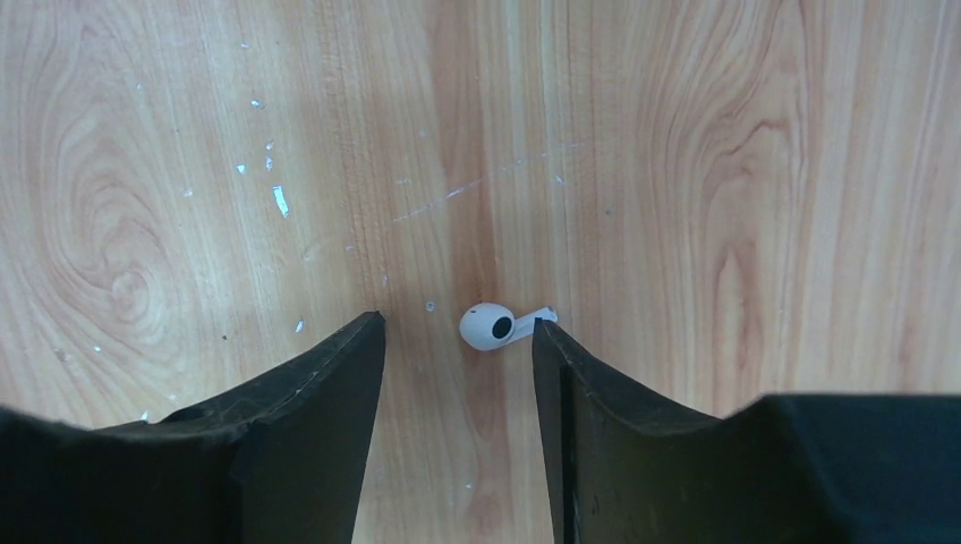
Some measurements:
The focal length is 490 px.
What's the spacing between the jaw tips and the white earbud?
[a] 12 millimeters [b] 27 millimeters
[a] 12 millimeters
